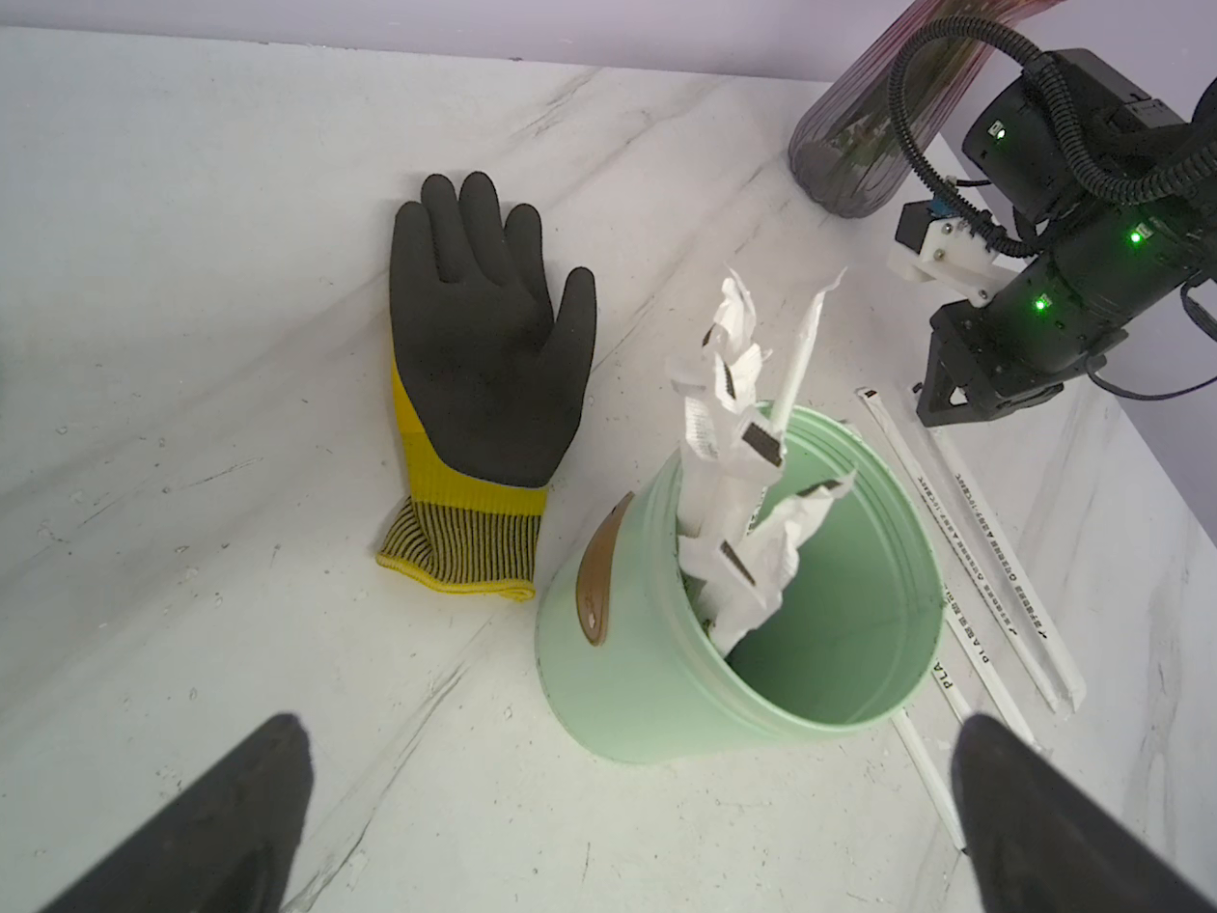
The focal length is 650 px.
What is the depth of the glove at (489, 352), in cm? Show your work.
Actual size ≈ 22.3 cm
Edges: (480, 592), (496, 194)
Apparent size = sqrt((496 - 480)^2 + (592 - 194)^2) = 398 px
Depth = focal length * actual size / apparent size = 650 * 22.3 / 398 = 36.4 cm
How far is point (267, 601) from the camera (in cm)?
28.2
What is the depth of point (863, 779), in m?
0.353
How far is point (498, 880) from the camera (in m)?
0.269
